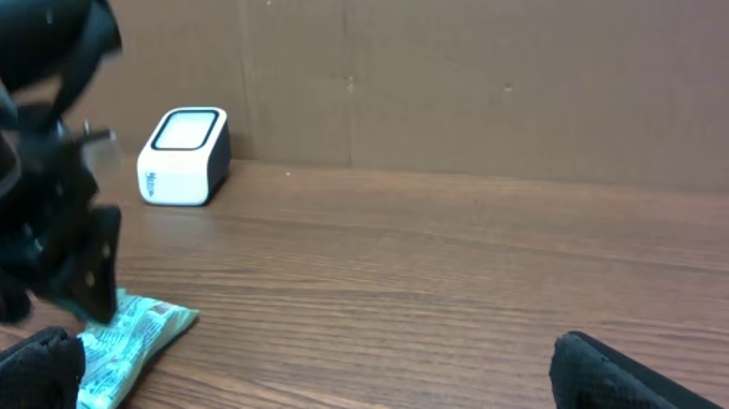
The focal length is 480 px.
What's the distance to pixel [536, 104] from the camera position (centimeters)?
57.3 cm.
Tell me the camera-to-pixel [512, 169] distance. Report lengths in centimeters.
61.6 cm.
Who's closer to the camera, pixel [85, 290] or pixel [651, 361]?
Pixel [85, 290].
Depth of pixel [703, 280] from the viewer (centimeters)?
42.7 cm.
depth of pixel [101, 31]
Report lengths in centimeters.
21.7 cm.
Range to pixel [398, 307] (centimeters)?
39.9 cm.
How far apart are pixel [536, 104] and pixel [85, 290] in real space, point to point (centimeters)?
50.5 cm.
